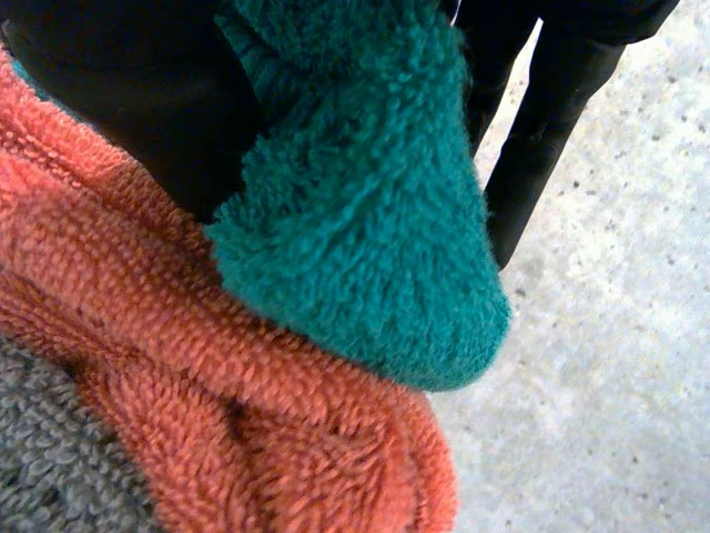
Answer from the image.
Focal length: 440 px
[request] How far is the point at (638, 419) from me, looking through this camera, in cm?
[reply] 48.8 cm
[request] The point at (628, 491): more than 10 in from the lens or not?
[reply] yes
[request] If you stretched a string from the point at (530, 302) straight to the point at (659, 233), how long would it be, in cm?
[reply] 16.9 cm
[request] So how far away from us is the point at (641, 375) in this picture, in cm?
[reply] 49.1 cm
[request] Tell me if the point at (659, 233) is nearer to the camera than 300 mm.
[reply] no
